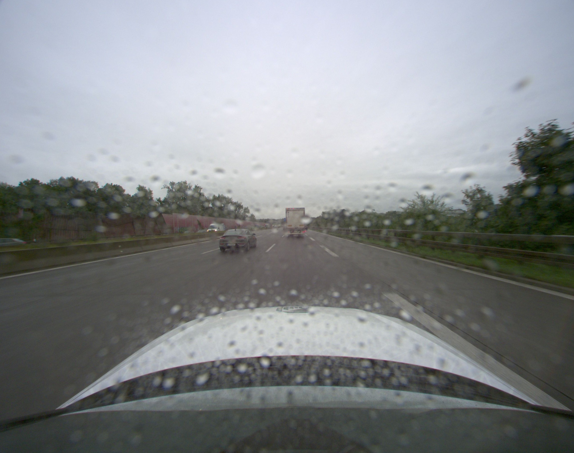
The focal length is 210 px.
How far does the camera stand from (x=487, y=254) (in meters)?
7.06

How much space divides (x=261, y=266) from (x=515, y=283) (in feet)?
23.8

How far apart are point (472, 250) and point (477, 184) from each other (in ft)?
30.7

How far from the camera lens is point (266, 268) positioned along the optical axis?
26.2 feet

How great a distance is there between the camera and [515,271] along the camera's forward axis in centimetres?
587

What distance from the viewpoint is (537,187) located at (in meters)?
9.54

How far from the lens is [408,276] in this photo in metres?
6.34

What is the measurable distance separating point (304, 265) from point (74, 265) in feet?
33.0

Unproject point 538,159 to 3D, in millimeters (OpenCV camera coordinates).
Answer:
(10563, -2765, 9171)

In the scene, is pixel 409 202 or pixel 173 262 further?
pixel 409 202

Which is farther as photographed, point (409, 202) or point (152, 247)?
point (409, 202)

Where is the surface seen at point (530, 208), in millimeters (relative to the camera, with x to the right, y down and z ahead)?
(10940, -738, 9789)

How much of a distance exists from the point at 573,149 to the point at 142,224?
5637cm

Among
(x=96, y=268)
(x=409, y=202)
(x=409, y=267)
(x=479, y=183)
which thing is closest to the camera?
(x=409, y=267)

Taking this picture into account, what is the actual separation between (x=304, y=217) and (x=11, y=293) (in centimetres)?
2437

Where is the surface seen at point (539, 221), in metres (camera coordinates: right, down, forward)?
(10.76, -0.16, 9.31)

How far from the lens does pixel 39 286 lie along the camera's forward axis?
5.97 m

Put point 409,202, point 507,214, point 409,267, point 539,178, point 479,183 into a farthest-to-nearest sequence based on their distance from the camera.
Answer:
point 409,202 > point 479,183 > point 507,214 > point 539,178 > point 409,267

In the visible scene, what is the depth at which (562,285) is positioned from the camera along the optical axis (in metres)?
4.76

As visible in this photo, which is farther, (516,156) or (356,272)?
(516,156)

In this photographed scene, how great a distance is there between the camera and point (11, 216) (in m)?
24.0

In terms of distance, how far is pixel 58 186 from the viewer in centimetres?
6506

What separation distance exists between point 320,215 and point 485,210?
16.9 metres
